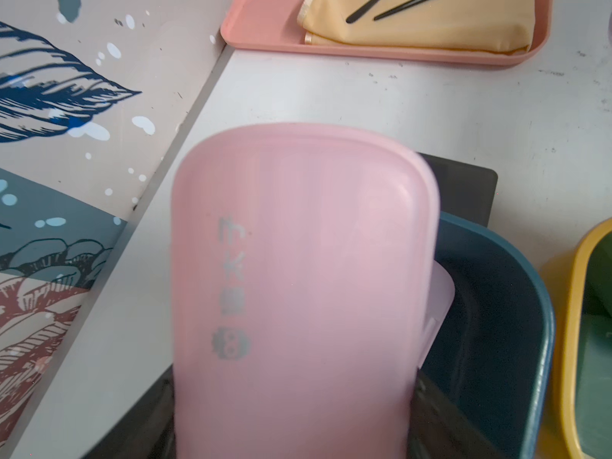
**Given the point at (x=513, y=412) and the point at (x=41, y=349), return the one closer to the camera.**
The point at (x=513, y=412)

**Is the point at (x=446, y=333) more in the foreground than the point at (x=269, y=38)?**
Yes

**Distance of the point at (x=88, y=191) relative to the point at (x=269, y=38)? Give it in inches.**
Approx. 11.5 inches

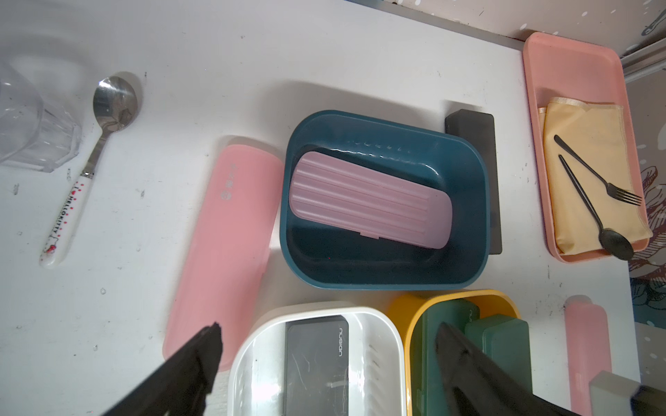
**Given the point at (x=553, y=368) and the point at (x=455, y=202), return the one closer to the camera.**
The point at (x=455, y=202)

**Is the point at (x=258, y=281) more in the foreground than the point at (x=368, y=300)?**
Yes

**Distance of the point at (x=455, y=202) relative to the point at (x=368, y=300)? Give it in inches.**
Approx. 6.6 inches

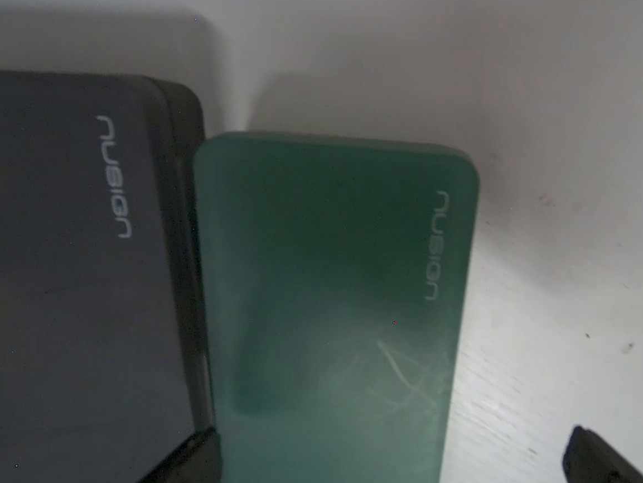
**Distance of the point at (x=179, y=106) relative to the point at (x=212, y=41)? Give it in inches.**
Approx. 0.8 inches

